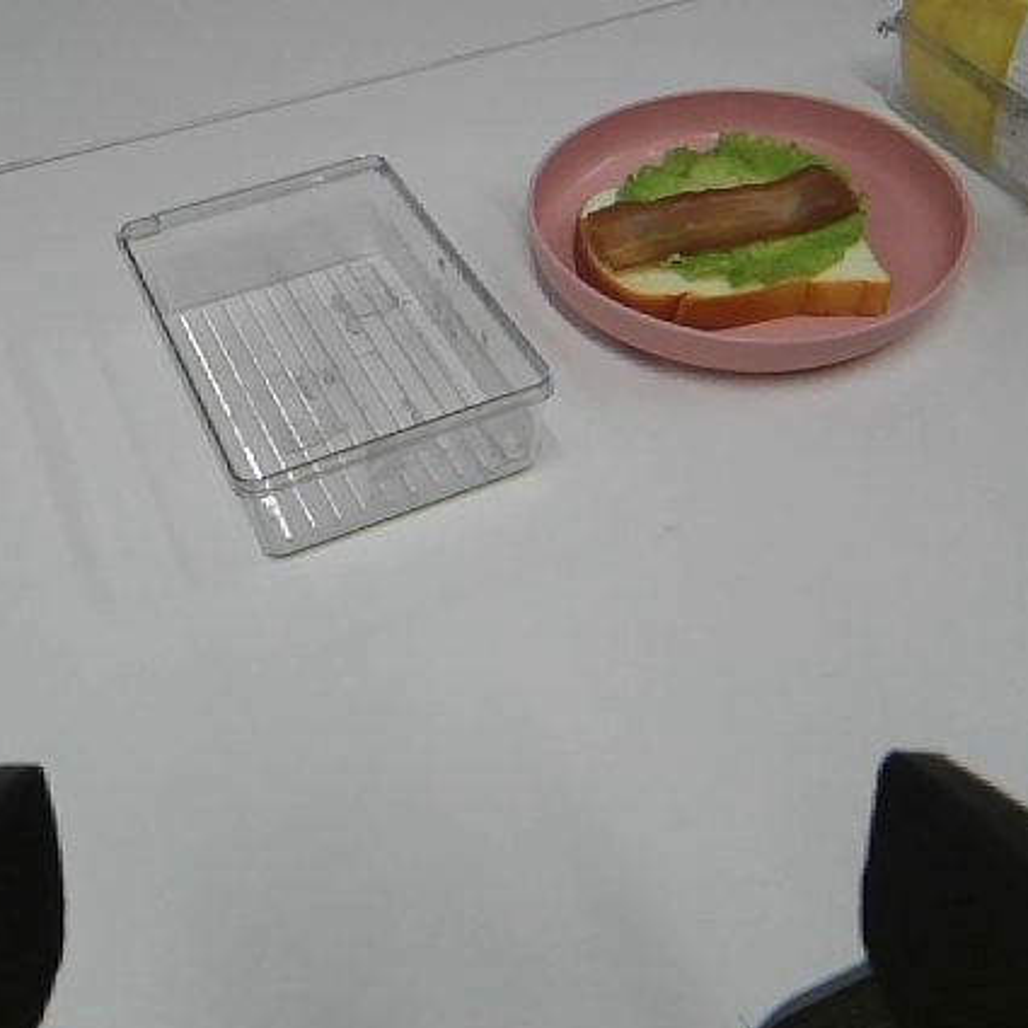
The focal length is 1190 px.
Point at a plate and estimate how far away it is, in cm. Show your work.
Location: (917, 206)
Edges: (533, 230), (971, 230)
Size in the image = 971 - 533 = 438 px
True size: about 20.2 cm
Depth = focal length * true size / size in the image = 1190 * 20.2 / 438 = 54.9 cm
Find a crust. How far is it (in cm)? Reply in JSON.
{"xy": [709, 313], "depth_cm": 54.3}
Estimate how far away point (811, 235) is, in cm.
55.8
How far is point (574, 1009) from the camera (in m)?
0.351
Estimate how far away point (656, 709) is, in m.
0.419
